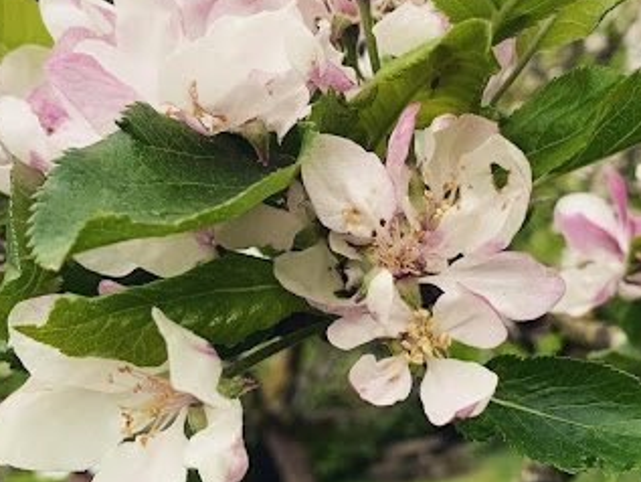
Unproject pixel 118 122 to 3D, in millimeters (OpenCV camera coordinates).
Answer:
(-122, -72, 613)

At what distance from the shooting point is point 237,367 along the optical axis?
28.3 inches

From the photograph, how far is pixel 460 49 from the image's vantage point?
656 millimetres

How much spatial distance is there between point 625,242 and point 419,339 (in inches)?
25.3

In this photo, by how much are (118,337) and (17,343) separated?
67 millimetres

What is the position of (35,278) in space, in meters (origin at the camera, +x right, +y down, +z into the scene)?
(-0.19, 0.02, 0.68)

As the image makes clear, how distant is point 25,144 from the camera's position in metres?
0.70

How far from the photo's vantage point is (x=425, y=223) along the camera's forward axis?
718 millimetres

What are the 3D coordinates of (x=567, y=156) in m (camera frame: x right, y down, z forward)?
(0.18, -0.06, 0.72)

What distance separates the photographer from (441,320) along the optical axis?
27.5 inches

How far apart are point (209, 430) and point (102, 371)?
92mm

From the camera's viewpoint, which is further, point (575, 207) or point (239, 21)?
point (575, 207)

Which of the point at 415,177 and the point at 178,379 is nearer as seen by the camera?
the point at 178,379

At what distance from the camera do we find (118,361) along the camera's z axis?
0.69 meters

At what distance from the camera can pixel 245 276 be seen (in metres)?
0.68

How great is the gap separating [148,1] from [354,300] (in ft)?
0.81

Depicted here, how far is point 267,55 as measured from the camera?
2.09 feet

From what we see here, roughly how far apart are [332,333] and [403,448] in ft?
61.9

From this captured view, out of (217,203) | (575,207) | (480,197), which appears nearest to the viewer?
(217,203)

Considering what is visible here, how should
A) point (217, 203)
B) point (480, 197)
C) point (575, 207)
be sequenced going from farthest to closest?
point (575, 207)
point (480, 197)
point (217, 203)

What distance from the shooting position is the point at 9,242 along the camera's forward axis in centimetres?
71

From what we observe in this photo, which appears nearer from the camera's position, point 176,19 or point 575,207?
point 176,19

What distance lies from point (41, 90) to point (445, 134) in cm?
30
